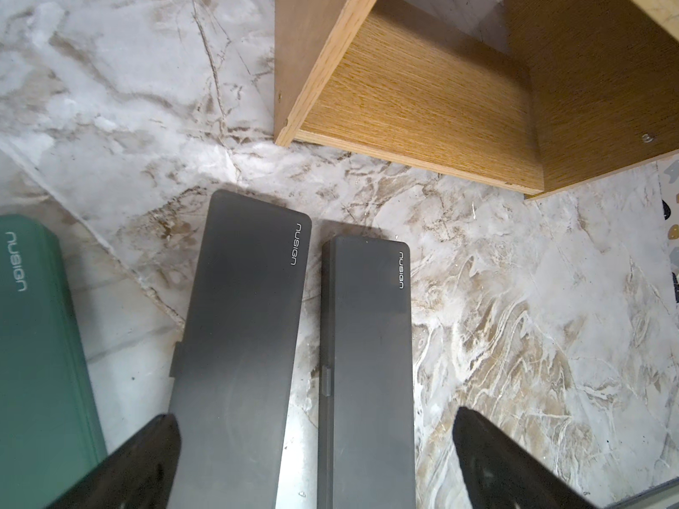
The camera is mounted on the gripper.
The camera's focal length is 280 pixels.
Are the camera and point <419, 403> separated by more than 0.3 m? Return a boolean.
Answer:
false
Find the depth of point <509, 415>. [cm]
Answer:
The camera is 30.1 cm from point <509, 415>.
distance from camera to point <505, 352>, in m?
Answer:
0.312 m or so.
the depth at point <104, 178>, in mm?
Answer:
It's roughly 166 mm from the lens.
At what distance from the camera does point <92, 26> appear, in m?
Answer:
About 0.175 m from the camera.
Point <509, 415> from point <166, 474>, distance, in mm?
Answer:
~326 mm
